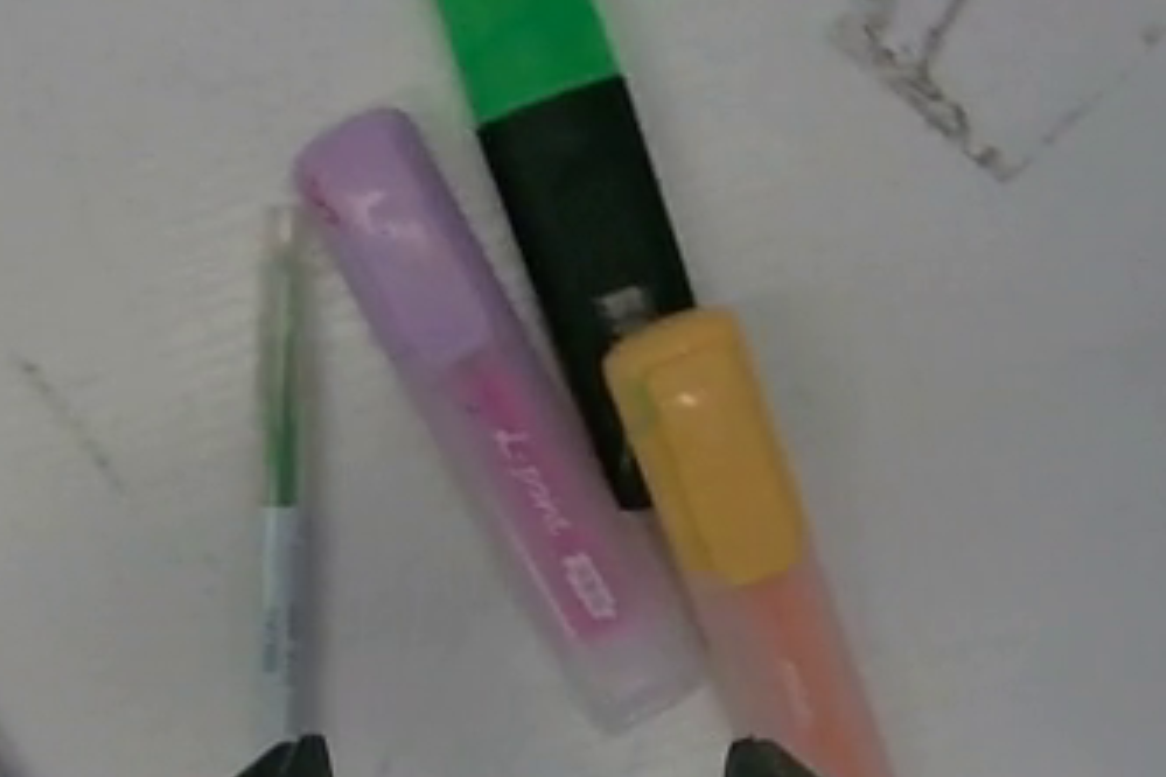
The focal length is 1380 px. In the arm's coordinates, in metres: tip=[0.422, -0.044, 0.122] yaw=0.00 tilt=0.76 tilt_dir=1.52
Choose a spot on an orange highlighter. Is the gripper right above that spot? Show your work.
Orange highlighter: pixel (684, 376)
Where the gripper would land: (503, 564)
Error right in the picture ≈ 0.029 m
Error up in the picture ≈ 0.035 m
Picture right, in the arm's axes = (cos(yaw), sin(yaw)) = (cos(0.00), sin(0.00)) = (1.000, 0.000)
Picture up, in the arm's axes = (-sin(yaw), cos(yaw)) = (0.000, 1.000)
Move = error right · picture right + error up · picture up = 0.029 · (1.000, 0.000) + 0.035 · (0.000, 1.000) = (0.029, 0.035) m
Goal = tip + move = (0.422, -0.044) + (0.029, 0.035) = (0.451, -0.009) m
Distance to move = √(0.029² + 0.035²) = 0.045 m
Lined up (within 0.02 m)? 0.045 ≥ 0.02, so no
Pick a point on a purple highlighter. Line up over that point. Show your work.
Purple highlighter: pixel (590, 575)
Where the gripper would land: (503, 564)
Error right in the picture ≈ 0.015 m
Error up in the picture ≈ -0.001 m
Picture right, in the arm's axes = (cos(yaw), sin(yaw)) = (cos(0.00), sin(0.00)) = (1.000, 0.000)
Picture up, in the arm's axes = (-sin(yaw), cos(yaw)) = (0.000, 1.000)
Move = error right · picture right + error up · picture up = 0.015 · (1.000, 0.000) + (-0.001) · (0.000, 1.000) = (0.015, -0.001) m
Goal = tip + move = (0.422, -0.044) + (0.015, -0.001) = (0.437, -0.045) m
Distance to move = √(0.015² + (-0.001)²) = 0.015 m
Lined up already (within 0.02 m)? 0.015 < 0.02, so yes
